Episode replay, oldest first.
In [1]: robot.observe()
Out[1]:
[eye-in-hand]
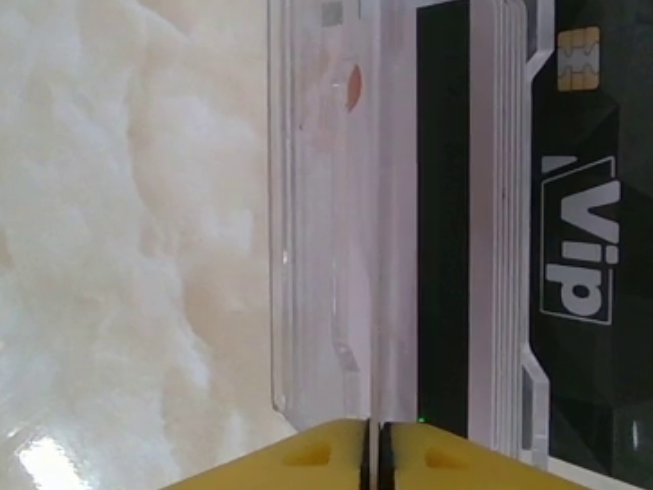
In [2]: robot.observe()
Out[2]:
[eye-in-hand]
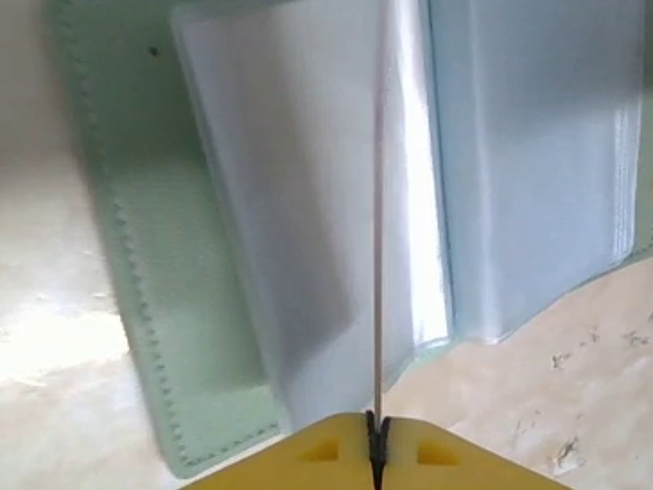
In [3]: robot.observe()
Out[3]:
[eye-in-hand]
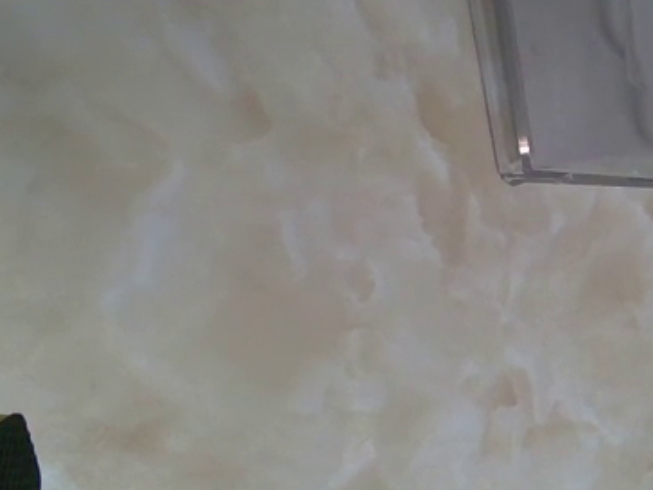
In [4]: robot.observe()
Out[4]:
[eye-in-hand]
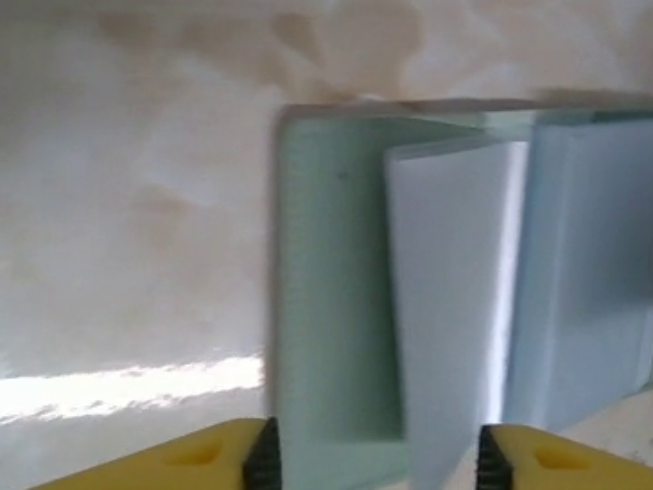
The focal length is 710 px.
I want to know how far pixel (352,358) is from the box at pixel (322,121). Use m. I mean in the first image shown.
0.050 meters

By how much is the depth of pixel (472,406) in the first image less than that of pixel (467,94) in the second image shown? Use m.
0.030 meters

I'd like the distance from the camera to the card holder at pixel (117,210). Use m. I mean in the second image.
0.135 meters

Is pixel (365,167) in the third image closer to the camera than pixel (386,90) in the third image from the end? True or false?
false

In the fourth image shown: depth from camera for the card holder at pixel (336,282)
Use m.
0.176 meters

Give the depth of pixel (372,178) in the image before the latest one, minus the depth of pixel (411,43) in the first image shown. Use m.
0.057 meters

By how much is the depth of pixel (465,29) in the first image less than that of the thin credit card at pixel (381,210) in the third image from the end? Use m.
0.038 meters

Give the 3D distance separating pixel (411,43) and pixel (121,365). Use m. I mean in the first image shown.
0.103 meters

